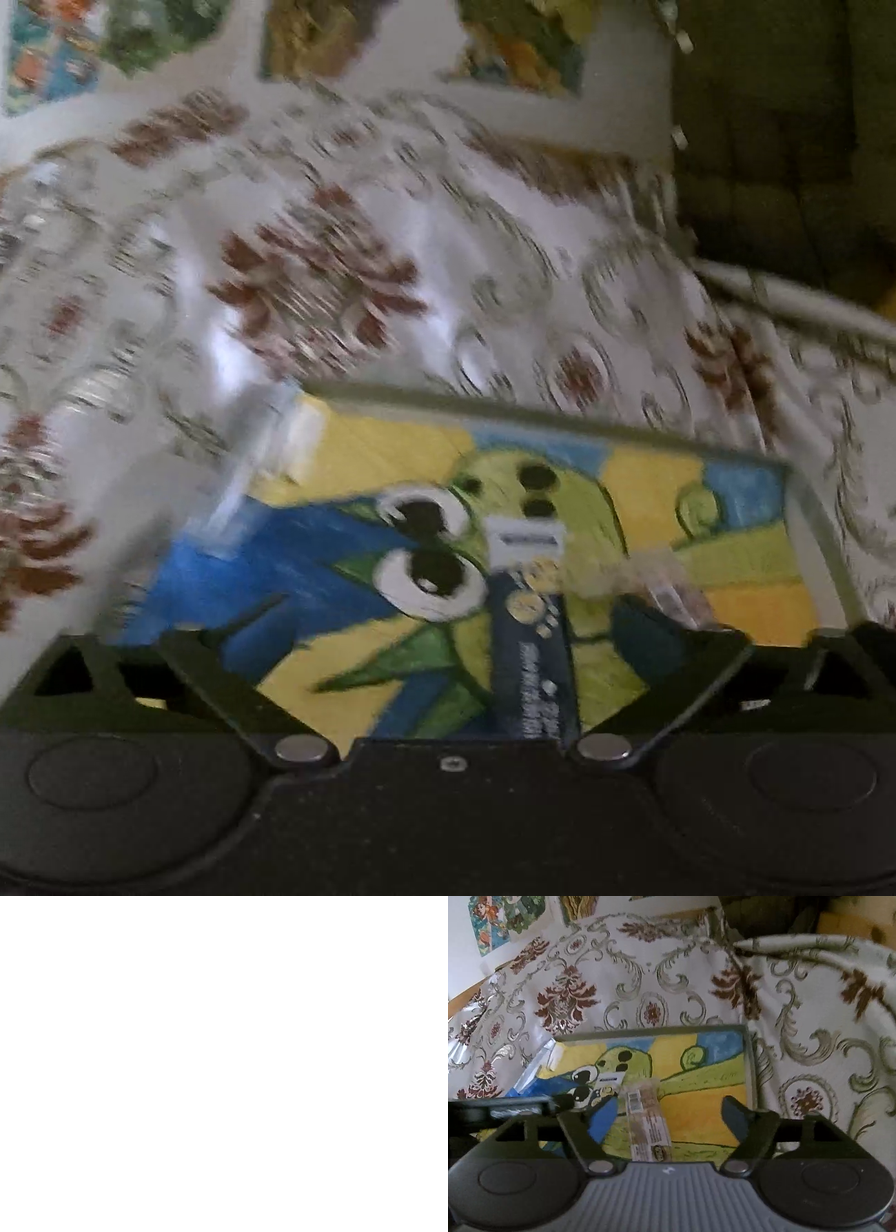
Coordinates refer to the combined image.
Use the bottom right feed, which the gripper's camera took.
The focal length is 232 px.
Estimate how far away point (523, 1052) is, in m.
0.408
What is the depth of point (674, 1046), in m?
0.340
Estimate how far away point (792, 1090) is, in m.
0.221
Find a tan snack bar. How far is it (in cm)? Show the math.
Position in the image: (646, 1116)
Edge pixels: (627, 1124), (664, 1117)
Size in pixels = sqrt((664 - 627)^2 + (1124 - 1117)^2) = 38 px
Physical size ≈ 3.8 cm
Distance from the camera = focal length * physical size / size in pixels = 232 * 3.8 / 38 = 23.2 cm
